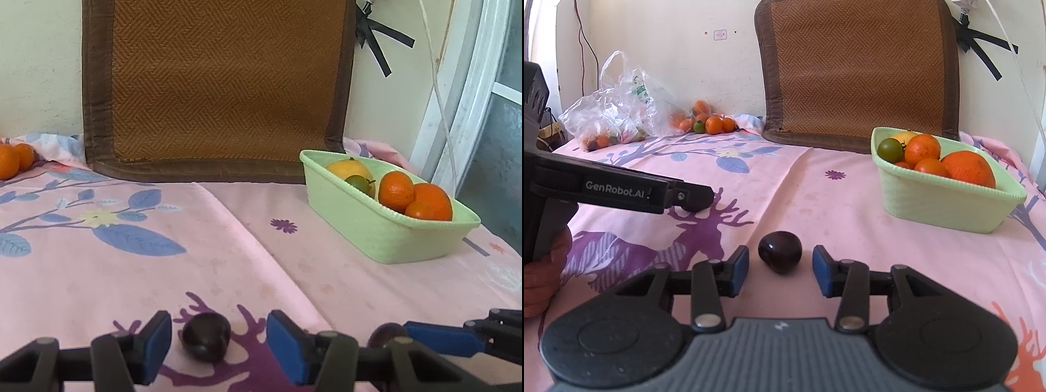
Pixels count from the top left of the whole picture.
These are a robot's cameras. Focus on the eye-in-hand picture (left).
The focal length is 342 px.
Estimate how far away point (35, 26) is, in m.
0.292
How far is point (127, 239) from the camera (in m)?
0.242
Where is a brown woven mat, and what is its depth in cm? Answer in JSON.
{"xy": [221, 57], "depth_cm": 38.5}
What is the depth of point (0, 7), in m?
0.258
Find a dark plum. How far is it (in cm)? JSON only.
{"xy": [205, 336], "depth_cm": 15.5}
